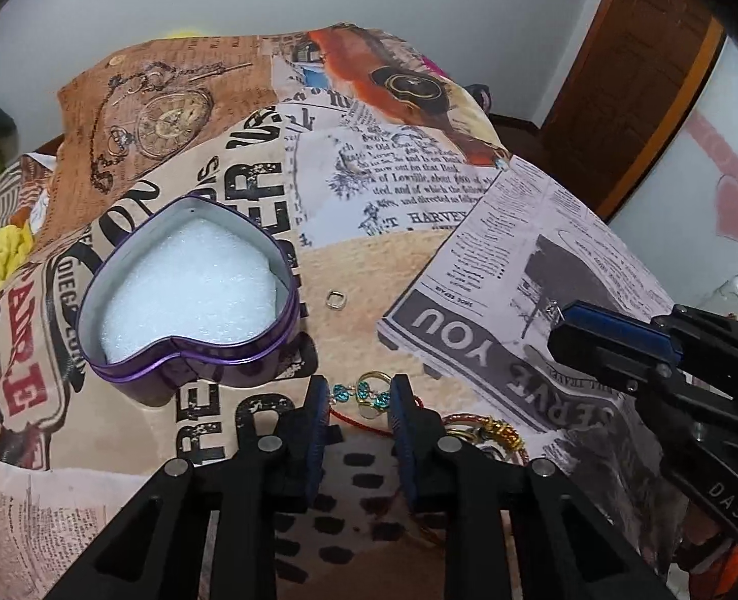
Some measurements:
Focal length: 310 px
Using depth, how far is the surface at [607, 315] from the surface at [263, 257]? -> 6.0 in
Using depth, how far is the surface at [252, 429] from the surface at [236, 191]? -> 6.1 in
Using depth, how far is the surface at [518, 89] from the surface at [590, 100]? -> 18.6 in
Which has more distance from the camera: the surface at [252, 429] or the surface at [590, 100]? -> the surface at [590, 100]
